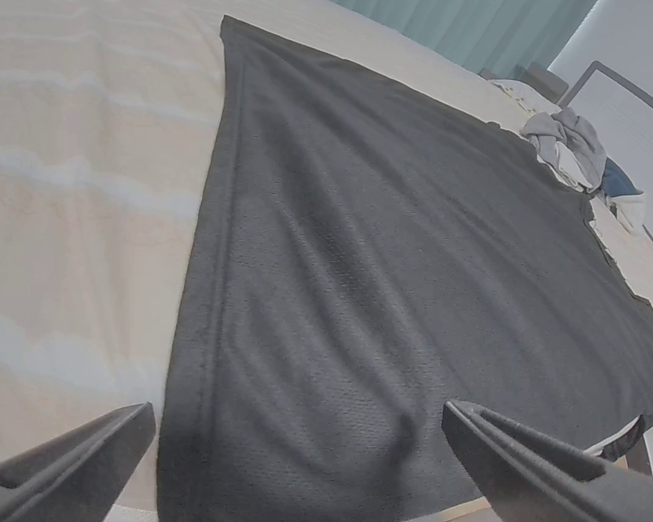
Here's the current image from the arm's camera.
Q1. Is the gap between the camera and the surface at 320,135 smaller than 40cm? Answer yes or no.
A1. yes

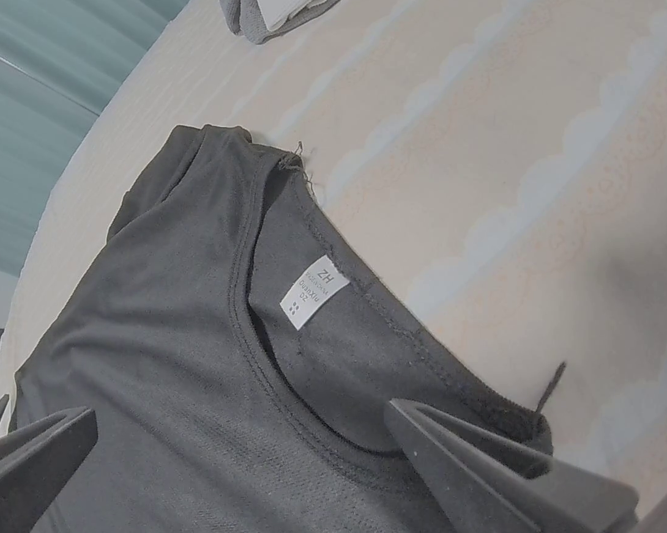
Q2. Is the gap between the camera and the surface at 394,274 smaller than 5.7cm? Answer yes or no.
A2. no

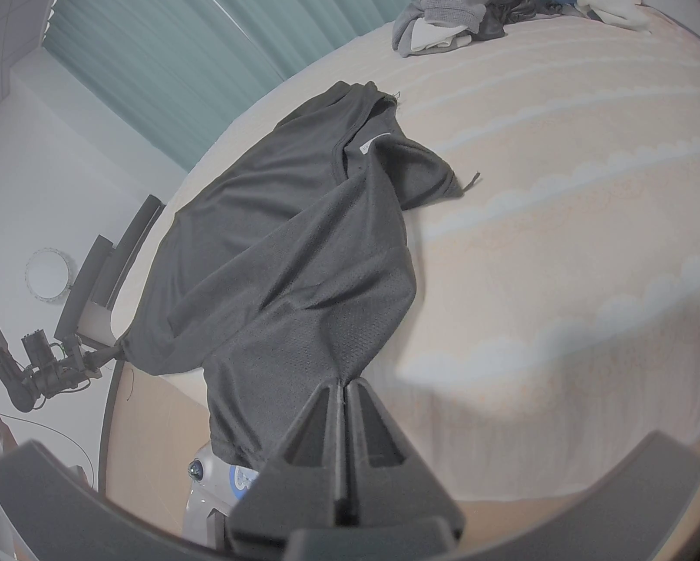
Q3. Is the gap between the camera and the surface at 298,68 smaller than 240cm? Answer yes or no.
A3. yes

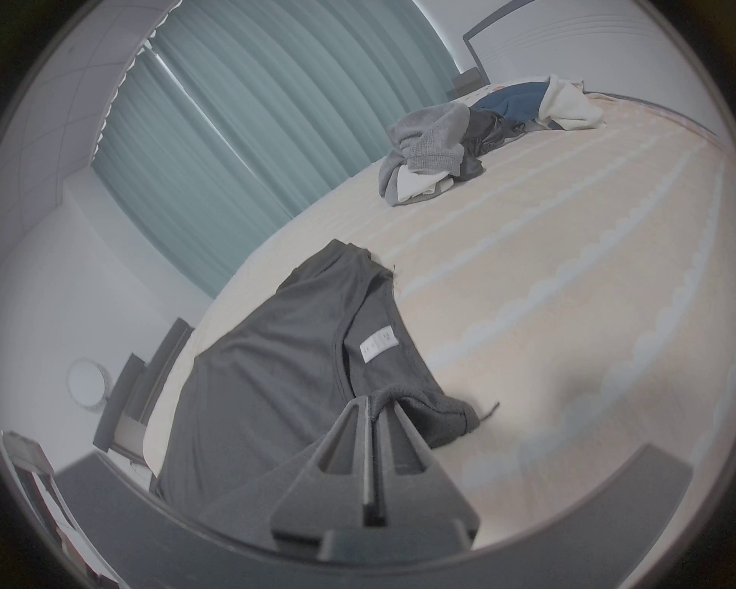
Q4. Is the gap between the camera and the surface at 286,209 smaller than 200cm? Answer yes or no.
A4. yes

